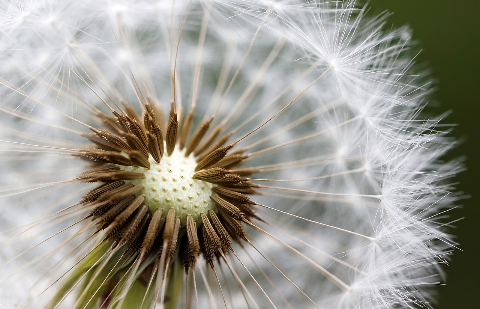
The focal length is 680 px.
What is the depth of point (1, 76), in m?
0.052
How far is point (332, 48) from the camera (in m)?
0.054
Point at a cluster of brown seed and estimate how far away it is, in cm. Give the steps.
Location: (131, 204)
Edge pixels: (86, 137), (245, 235)
Size in the image = sqrt((245 - 86)^2 + (235 - 137)^2) = 187 px
True size ≈ 1.3 cm
Distance from the camera = focal length * true size / size in the image = 680 * 1.3 / 187 = 4.7 cm
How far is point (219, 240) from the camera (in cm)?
4.6
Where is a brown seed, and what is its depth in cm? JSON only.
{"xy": [210, 240], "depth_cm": 4.6}
